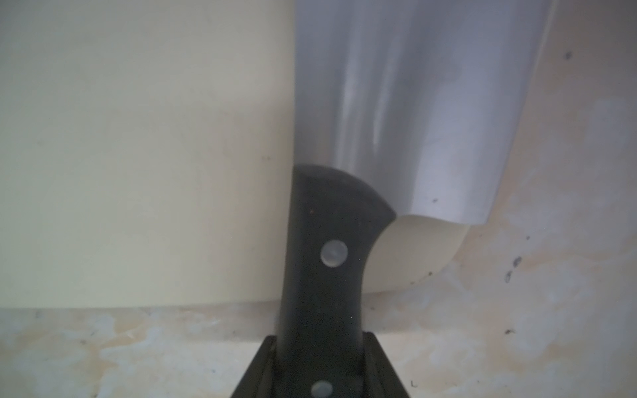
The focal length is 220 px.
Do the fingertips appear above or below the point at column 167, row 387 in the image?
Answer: above
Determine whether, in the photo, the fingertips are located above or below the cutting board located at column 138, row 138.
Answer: below
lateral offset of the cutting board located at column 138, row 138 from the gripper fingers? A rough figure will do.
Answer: 5 cm left
